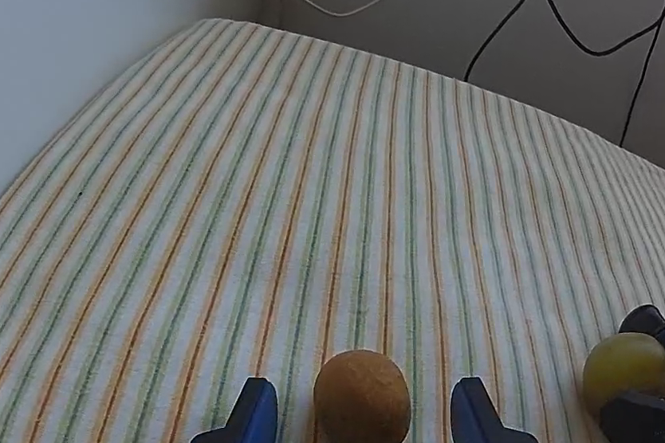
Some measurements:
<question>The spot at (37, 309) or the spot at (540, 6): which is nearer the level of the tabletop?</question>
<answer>The spot at (37, 309)</answer>
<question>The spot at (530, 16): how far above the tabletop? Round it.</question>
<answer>2 cm</answer>
